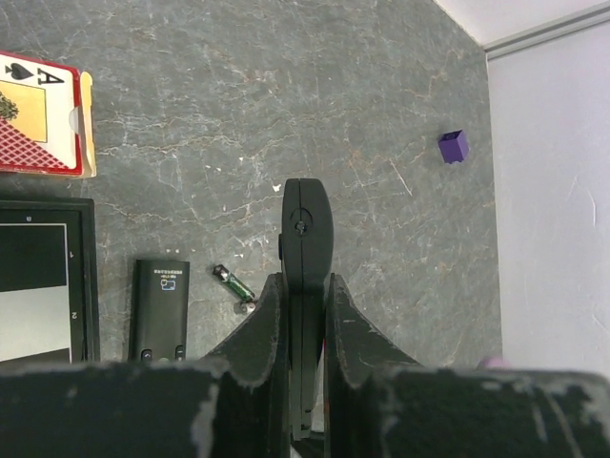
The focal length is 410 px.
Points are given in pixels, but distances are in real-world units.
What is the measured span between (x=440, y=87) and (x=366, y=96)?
0.226m

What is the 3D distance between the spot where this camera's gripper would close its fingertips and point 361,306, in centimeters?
33.7

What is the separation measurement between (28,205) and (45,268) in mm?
36

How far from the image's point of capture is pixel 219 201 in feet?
1.121

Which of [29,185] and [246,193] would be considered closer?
[29,185]

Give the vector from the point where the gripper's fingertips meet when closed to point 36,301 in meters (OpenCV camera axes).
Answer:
(-0.148, 0.020, 0.077)

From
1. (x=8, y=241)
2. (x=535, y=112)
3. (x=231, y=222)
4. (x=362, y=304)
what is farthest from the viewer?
(x=535, y=112)

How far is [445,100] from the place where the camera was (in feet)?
2.221

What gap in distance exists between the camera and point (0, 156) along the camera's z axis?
220mm

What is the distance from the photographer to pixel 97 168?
0.274 meters

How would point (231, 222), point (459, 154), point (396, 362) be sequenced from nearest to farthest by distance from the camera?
point (396, 362) → point (231, 222) → point (459, 154)

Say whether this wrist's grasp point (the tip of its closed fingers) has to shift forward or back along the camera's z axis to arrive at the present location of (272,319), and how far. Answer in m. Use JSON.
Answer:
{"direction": "back", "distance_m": 0.049}

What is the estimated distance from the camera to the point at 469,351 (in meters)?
0.687

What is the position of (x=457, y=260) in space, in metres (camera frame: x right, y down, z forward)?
(0.251, 0.053, 0.671)

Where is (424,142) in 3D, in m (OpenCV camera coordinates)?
(0.180, -0.129, 0.614)

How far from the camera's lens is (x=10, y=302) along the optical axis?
0.714ft

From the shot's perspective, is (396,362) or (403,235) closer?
(396,362)

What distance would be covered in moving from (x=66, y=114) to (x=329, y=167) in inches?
10.35

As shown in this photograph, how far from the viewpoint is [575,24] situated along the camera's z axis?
0.760 meters

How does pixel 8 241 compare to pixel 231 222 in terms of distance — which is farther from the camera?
pixel 231 222

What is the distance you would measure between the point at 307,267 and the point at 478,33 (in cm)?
87.2

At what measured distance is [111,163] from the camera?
0.920 feet

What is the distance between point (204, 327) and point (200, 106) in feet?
0.579

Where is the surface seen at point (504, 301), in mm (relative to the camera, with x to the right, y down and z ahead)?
(412, 150, 835)

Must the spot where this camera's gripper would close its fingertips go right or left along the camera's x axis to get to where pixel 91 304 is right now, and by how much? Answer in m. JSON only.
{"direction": "left", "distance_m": 0.128}

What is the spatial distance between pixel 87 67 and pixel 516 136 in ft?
2.658

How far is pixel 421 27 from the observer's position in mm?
630
